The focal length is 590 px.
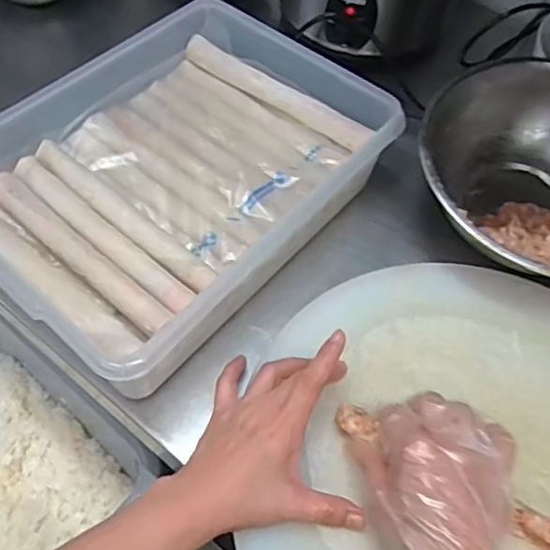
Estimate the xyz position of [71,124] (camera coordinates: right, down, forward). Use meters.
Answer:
(-0.194, -0.143, 0.548)

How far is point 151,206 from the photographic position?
0.520 m

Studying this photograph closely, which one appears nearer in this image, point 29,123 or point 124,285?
point 124,285

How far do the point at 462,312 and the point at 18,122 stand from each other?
41.8 centimetres

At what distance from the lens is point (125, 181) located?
534 mm

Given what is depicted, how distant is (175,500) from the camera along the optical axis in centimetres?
38.7

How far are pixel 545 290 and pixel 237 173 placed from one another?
0.292m

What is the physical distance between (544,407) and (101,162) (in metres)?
0.434

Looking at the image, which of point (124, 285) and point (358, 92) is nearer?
point (124, 285)

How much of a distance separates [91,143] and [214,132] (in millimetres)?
118

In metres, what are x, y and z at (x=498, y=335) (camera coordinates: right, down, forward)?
(0.187, 0.050, 0.515)

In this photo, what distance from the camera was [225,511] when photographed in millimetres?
388

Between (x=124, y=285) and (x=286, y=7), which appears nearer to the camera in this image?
(x=124, y=285)

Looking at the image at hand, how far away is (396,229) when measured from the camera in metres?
0.640

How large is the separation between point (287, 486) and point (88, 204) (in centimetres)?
27.6

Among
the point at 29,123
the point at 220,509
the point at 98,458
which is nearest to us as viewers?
the point at 220,509

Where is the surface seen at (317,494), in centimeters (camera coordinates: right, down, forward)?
(2.8, 14.9, 41.8)

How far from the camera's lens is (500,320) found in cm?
52.4

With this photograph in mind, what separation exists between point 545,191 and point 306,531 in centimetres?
40.8

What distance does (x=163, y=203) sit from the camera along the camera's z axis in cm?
52.4

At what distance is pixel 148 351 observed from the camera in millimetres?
400

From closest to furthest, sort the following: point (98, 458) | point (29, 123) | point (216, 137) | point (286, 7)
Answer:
point (29, 123) → point (216, 137) → point (98, 458) → point (286, 7)

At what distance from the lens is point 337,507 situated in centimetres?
41.9
